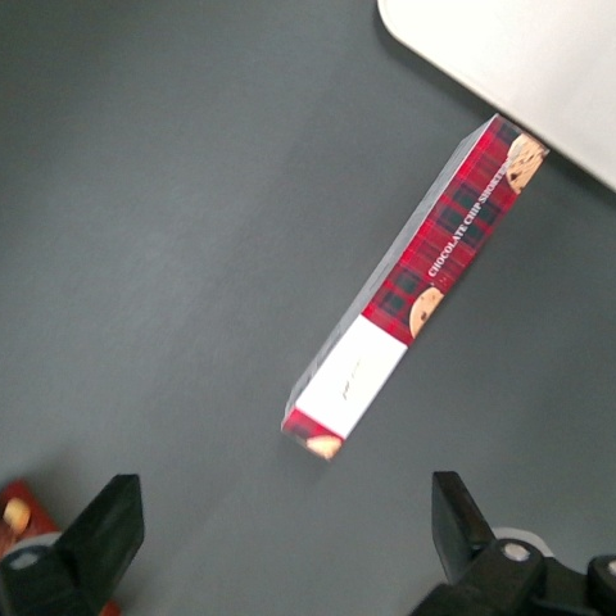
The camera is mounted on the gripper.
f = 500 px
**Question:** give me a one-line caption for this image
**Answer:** A red plaid chocolate chip cookie box lies on a dark surface in front of a black gripper.

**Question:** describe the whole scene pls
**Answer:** A long box with red plaid, a white panel and cookie pictures lies diagonally on a plain dark grey surface. A white object with a rounded corner is partly in view at the top right, and a red package is partly hidden at the bottom left. Two black gripper fingers show along the bottom edge.

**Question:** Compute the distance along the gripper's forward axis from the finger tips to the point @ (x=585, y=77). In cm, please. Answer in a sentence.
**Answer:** Measured along the approach axis, the fingertips are short of the point @ (x=585, y=77) by 24.6 centimeters.

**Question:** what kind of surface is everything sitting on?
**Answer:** It's a plain, smooth-looking dark grey surface.

